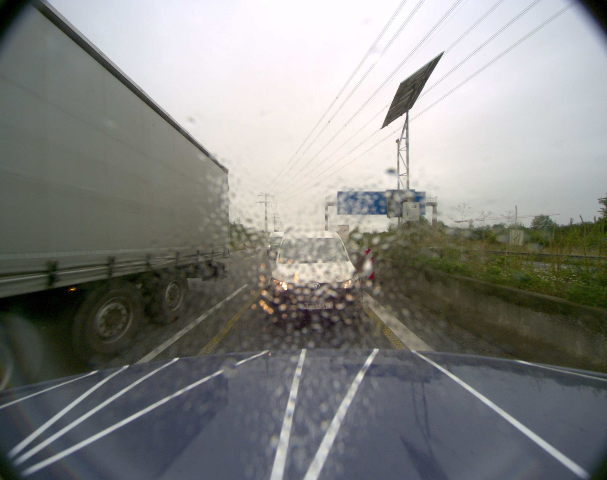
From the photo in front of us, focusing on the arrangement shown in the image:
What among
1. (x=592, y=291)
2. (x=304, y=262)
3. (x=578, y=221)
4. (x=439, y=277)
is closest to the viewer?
(x=592, y=291)

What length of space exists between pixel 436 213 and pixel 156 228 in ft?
146

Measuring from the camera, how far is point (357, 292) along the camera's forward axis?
3856mm

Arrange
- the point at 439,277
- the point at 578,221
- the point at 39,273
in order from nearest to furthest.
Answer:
the point at 39,273 → the point at 439,277 → the point at 578,221

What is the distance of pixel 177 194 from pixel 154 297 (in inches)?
79.1

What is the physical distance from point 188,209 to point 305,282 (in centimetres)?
309

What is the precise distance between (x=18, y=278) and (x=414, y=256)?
654 centimetres

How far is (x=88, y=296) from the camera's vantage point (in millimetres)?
2545

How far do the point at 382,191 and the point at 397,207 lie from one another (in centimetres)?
3291

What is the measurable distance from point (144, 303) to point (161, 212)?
61.9 inches

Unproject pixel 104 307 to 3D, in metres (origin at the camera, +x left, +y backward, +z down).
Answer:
(2.57, -2.74, 0.83)

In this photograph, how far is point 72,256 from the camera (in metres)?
2.34

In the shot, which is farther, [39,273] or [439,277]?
[439,277]

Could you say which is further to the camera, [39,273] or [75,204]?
[75,204]

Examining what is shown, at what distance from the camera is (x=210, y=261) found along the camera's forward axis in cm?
553

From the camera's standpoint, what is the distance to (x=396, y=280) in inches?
245

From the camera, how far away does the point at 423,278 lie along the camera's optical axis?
4.79 m

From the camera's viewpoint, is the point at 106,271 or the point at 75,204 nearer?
the point at 75,204

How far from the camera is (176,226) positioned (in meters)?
4.22

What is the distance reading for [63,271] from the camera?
7.34 ft

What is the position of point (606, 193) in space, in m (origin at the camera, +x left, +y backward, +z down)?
(-35.55, -25.13, -5.73)

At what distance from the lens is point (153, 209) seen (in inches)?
142

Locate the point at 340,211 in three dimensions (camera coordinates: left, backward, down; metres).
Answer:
(-6.57, -38.62, -5.48)
